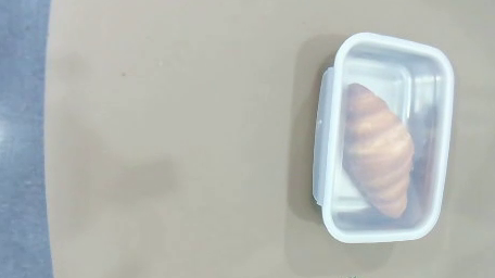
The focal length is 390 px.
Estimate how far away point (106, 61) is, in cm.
34.2
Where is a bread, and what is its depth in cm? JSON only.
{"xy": [378, 147], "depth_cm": 41.4}
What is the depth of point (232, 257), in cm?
40.7
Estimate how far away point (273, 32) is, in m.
0.369
